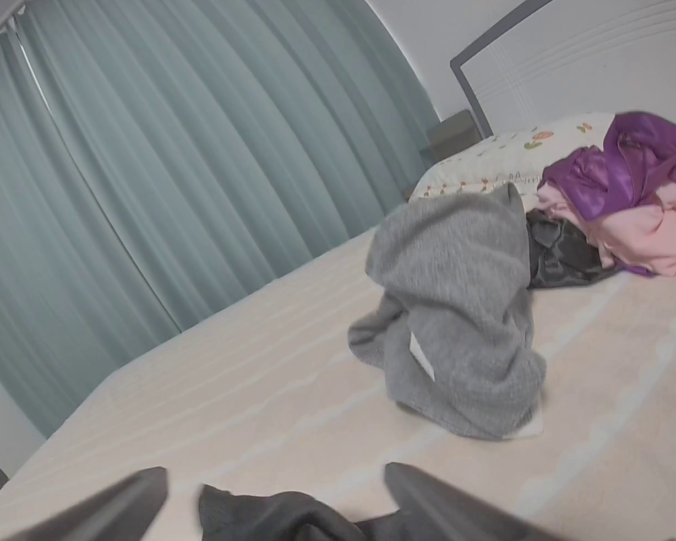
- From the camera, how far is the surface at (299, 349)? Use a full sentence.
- The camera is separated from the surface at (299, 349) by 382 millimeters.
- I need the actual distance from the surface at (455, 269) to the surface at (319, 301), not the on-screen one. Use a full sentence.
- As the crow flies, the surface at (455, 269) to the surface at (319, 301) is 374 millimeters.
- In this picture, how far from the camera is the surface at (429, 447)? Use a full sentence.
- The z-distance from the camera to the surface at (429, 447) is 161 millimeters.
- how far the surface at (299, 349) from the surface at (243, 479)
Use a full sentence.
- The surface at (243, 479) lies at a distance from the surface at (299, 349) of about 209 millimeters.
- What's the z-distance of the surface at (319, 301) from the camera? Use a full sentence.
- From the viewpoint of this photo, the surface at (319, 301) is 549 millimeters away.
